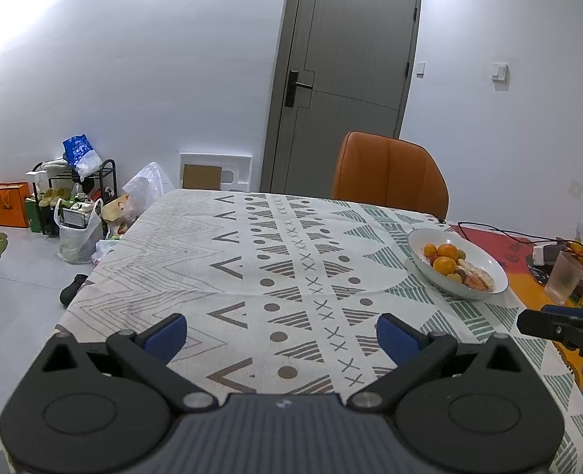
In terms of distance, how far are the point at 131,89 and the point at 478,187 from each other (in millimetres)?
2022

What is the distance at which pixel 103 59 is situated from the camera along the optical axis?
129.9 centimetres

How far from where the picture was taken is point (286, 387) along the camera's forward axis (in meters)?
0.234

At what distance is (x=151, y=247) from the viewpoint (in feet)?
1.293

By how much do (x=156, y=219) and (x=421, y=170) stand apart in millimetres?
897

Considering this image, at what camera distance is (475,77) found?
104.7cm

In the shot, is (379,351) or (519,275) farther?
(519,275)

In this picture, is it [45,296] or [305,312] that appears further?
[45,296]

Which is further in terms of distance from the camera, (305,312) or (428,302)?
(428,302)

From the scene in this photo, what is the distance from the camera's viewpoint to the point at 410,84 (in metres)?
1.635

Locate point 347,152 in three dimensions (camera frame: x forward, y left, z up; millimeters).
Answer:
(862, -175, 264)

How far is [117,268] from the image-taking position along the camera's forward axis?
0.334m

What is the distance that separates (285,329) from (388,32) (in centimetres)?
198.1

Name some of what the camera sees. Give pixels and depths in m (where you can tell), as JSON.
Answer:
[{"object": "table", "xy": [246, 260], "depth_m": 0.395}, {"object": "frosted cup", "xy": [564, 277]}, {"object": "rack", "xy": [111, 178], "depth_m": 1.645}]

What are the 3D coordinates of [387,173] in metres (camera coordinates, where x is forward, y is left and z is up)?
(0.967, -0.339, 0.225)

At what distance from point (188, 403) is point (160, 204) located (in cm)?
54.4

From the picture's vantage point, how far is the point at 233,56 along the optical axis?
1467 millimetres

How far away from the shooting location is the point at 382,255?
0.480m
